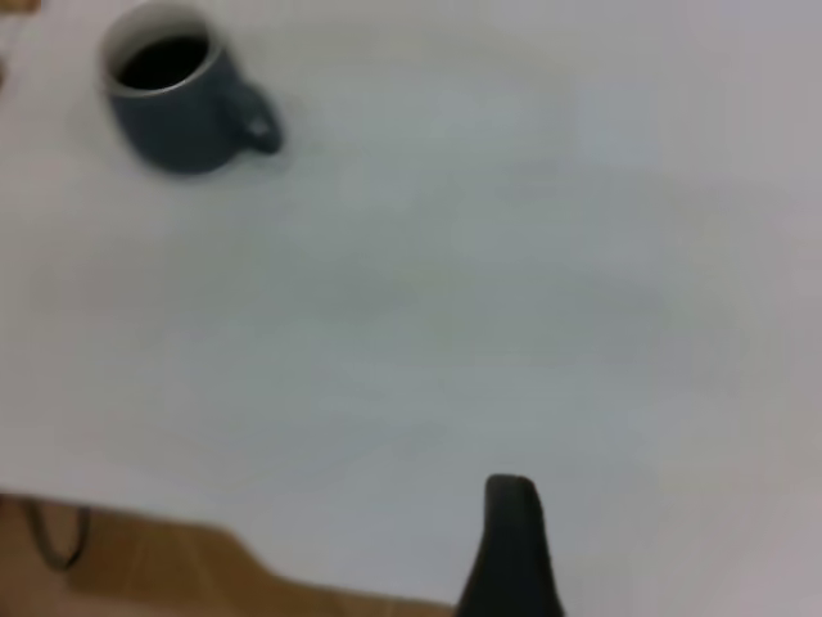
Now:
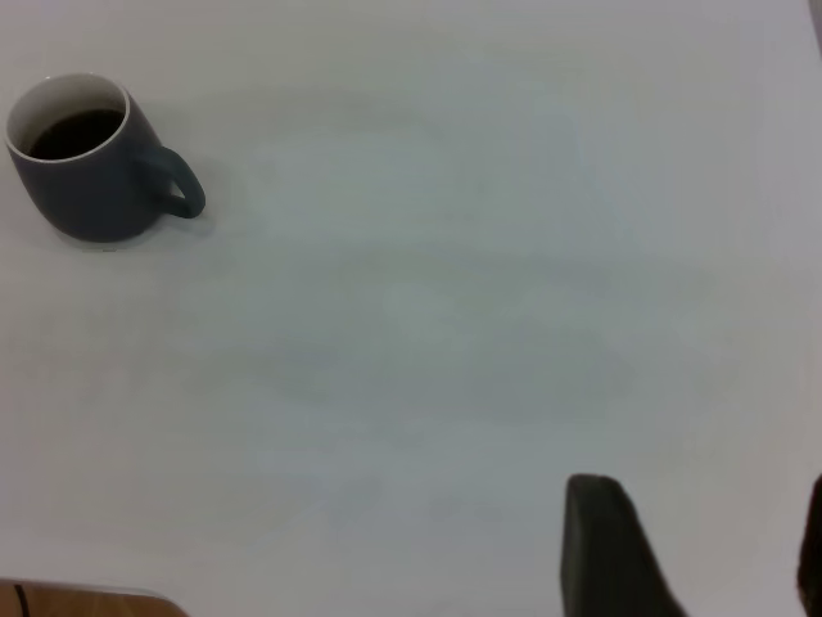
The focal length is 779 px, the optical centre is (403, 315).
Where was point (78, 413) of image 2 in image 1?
[158, 341]
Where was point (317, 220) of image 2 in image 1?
[395, 162]
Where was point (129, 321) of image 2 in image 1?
[207, 255]
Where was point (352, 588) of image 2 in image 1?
[411, 531]
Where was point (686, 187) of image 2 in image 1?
[784, 148]
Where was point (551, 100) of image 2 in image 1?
[647, 46]
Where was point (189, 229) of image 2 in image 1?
[268, 163]
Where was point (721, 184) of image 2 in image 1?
[821, 147]
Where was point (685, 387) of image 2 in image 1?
[761, 360]
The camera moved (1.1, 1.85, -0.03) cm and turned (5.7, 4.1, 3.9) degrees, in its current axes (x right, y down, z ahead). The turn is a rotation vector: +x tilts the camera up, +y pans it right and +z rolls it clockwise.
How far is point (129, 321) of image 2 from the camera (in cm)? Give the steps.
Match in image 1: (207, 255)
Lens distortion: small
With the camera's turn undone = (207, 255) rotated by (-5.7, -4.1, -3.9) degrees = (146, 348)
Parallax in y = 348 − 321 = 27 px
Pixels from centre = 348 − 315 = 33 px
Depth = (focal length × move down − pixels from centre × move ahead) / parallax = (779 × 1.85 − 33 × (-0.03)) / 27 = (1441.15 − (-0.99)) / 27 = 1442.14 / 27 = 53.4 cm
